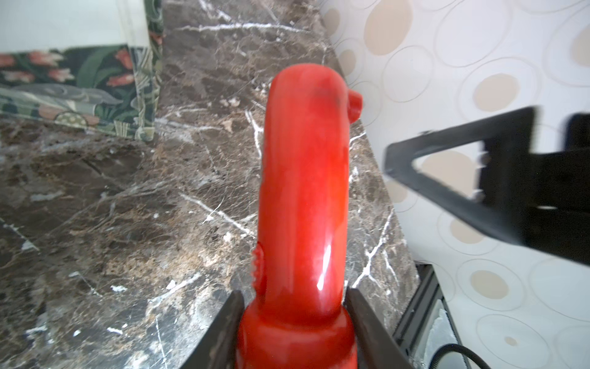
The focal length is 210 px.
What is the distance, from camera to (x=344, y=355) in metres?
0.067

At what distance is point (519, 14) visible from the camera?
12.85 inches

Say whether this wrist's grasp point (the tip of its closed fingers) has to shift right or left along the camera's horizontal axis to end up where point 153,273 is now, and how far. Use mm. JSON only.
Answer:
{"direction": "left", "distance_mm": 117}

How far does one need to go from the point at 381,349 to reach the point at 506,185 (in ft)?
0.348

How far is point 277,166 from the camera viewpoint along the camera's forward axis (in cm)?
7.1

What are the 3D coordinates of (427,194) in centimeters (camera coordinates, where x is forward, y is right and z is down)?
(10.8, 7.1, 0.5)

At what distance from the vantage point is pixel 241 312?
0.280ft

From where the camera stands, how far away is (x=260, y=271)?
0.070 metres

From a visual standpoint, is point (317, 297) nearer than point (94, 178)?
Yes

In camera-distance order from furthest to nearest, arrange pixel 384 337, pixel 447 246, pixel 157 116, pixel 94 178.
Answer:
pixel 447 246 > pixel 157 116 > pixel 94 178 > pixel 384 337

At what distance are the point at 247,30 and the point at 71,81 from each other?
10.23 inches

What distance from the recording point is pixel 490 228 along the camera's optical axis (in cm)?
10.8

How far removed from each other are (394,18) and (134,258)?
0.596 m

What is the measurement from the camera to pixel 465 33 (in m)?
0.375

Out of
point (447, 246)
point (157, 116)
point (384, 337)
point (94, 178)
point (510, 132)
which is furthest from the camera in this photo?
point (447, 246)

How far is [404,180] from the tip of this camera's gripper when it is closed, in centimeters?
8.0

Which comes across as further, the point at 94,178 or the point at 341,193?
the point at 94,178

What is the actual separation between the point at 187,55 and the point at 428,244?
58.5 cm

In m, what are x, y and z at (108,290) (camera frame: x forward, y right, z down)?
(0.155, -0.138, 0.074)

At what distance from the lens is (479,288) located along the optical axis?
1.443 ft

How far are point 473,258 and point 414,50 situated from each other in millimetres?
430

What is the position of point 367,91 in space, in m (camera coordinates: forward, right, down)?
(0.517, 0.190, -0.218)

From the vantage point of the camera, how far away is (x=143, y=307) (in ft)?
0.539

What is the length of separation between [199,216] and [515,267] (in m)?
0.564

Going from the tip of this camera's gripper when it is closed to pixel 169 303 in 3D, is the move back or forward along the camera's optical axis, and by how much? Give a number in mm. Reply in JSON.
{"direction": "forward", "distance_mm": 80}

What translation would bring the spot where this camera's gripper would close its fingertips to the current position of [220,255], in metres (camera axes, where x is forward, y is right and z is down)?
(0.114, -0.072, 0.017)

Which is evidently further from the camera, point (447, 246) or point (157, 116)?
point (447, 246)
